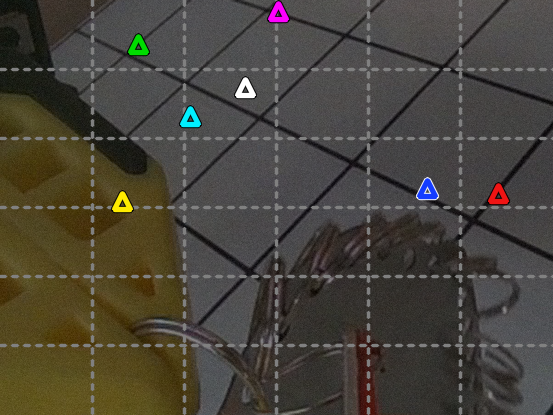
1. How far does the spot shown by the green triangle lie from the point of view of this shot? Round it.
0.69 meters
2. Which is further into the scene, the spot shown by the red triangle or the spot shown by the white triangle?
the spot shown by the white triangle
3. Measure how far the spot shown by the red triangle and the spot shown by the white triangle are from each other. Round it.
0.24 meters
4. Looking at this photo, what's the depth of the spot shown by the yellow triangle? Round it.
0.11 meters
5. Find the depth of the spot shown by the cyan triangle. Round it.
0.58 meters
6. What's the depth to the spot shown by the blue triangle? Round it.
0.44 meters
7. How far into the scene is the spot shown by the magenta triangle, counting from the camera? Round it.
0.64 meters
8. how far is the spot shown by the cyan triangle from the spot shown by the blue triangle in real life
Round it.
0.22 meters
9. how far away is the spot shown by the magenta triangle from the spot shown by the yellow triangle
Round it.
0.55 meters
